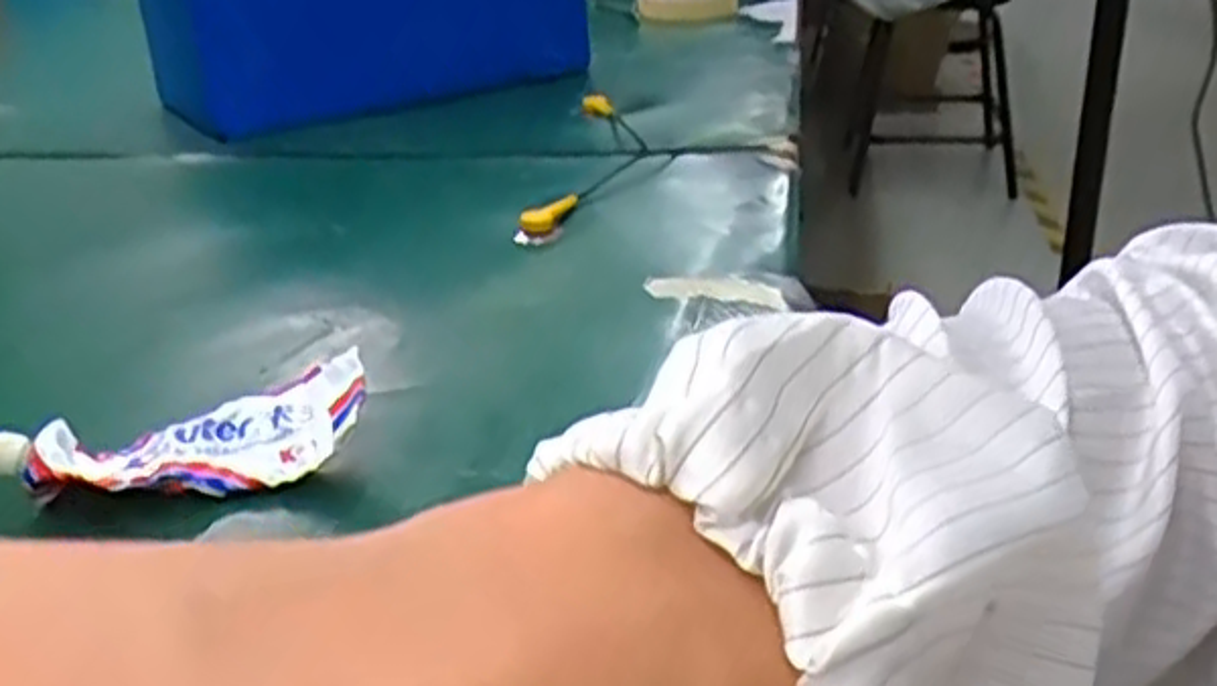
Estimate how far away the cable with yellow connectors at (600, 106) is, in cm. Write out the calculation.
Opposite edges: (522, 247), (770, 145)
Physical size ≈ 14.4 cm
Size in pixels = √((770 − 522)² + (247 − 145)²) = 268 px
Focal length ≈ 1180 px
Distance = focal length × physical size / size in pixels = 1180 × 14.4 / 268 = 63.4 cm
